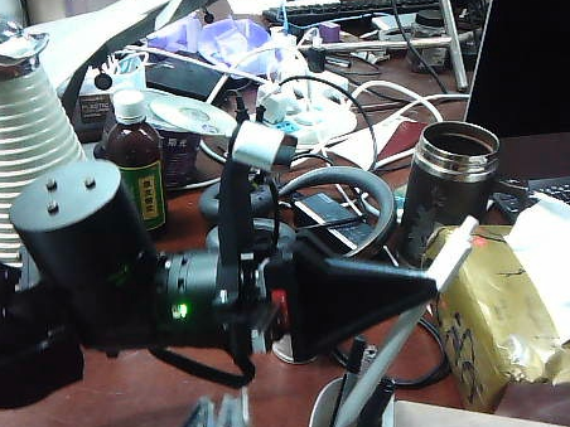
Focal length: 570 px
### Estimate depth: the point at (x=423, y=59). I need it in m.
Roughly 1.079 metres from the viewpoint.

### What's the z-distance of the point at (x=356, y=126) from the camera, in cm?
Around 90.5 centimetres.

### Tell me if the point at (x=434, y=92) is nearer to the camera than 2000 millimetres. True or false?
true

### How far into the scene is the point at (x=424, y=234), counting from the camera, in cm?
Estimated at 61.2 centimetres.

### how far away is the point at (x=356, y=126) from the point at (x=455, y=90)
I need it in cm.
Close to 26.2 centimetres.

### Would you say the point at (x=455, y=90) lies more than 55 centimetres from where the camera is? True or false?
true

